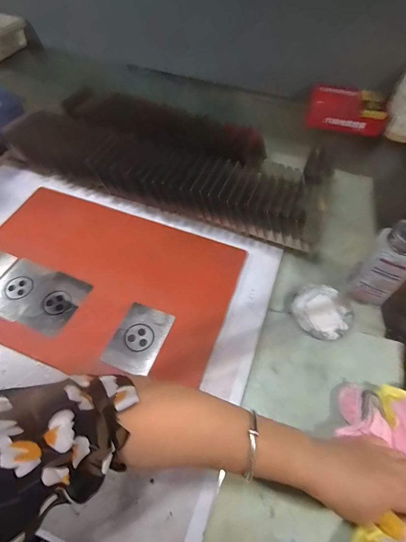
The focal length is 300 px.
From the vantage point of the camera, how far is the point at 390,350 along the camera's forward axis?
413mm

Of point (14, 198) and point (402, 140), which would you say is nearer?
point (14, 198)

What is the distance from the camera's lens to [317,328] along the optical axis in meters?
0.416

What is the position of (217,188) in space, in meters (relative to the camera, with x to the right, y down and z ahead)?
(0.021, -0.116, 0.430)

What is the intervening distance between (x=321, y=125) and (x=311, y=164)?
11.84 inches

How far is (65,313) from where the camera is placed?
40.7 cm

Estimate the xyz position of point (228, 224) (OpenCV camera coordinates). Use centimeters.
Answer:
(3.9, -7.2, 47.5)

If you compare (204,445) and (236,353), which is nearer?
(204,445)

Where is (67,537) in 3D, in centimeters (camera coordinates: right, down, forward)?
(-12.6, 24.7, 28.3)

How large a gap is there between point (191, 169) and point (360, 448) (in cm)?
39.8

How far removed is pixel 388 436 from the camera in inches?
13.02

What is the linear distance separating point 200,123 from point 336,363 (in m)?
0.441

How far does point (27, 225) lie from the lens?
501 mm

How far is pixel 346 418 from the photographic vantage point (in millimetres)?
351

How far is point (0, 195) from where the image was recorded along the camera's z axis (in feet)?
1.795

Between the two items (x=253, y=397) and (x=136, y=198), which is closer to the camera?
(x=253, y=397)

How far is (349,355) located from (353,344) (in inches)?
0.72

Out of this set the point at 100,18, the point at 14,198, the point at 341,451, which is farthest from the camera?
the point at 100,18

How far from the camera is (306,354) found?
1.308 ft

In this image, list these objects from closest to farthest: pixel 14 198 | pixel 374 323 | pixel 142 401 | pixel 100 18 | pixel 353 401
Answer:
pixel 142 401, pixel 353 401, pixel 374 323, pixel 14 198, pixel 100 18

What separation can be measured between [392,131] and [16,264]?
790 mm

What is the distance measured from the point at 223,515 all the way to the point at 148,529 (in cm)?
7.5

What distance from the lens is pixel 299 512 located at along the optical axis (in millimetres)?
313
